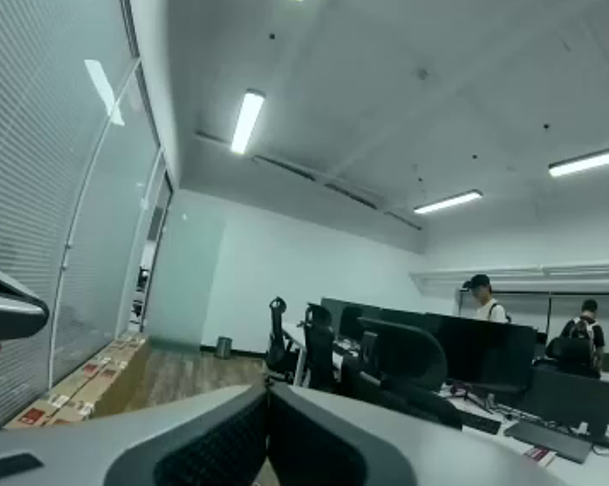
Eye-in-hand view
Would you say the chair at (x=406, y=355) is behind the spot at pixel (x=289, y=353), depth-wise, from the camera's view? nope
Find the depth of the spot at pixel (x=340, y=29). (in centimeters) approximately 210.9 cm
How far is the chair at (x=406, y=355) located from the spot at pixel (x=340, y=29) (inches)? approximately 108.6 in
